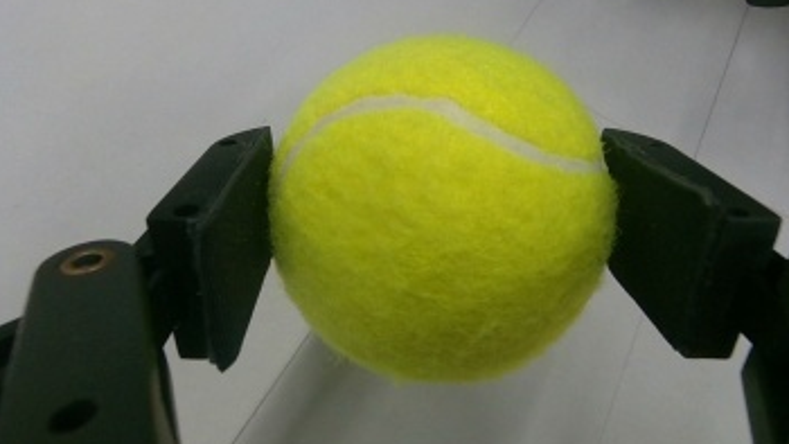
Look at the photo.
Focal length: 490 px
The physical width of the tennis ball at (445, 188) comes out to 6.5 centimetres.
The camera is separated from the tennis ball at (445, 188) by 7.9 centimetres.
